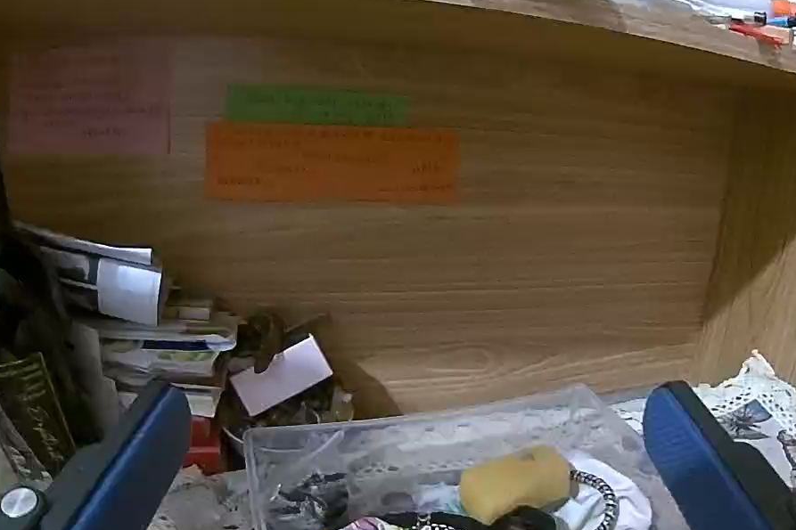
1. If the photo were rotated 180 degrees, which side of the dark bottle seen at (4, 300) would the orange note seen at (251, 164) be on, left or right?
Left.
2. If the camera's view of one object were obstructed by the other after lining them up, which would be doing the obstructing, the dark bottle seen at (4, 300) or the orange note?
The dark bottle.
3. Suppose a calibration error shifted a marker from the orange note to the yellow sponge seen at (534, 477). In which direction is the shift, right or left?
Right.
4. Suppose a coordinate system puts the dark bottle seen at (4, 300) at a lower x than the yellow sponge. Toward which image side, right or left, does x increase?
Right.
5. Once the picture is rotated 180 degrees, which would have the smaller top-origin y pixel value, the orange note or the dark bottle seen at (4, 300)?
The dark bottle.
